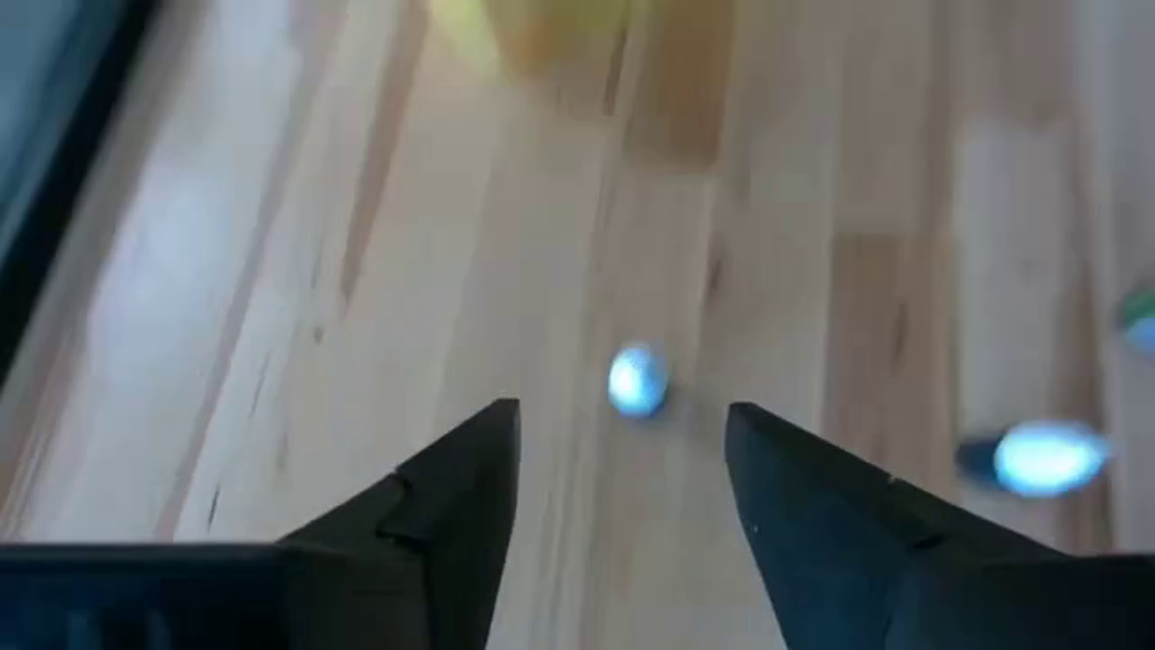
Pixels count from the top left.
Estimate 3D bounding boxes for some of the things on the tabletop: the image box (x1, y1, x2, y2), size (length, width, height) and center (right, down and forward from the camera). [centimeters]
- small blue ball: [994, 421, 1110, 498]; [1.9, 1.7, 4.5]; [12.8, 3.9, 16.6] cm
- small blue ball: [608, 345, 670, 419]; [2.8, 1.6, 4.3]; [2.0, 1.5, 18.9] cm

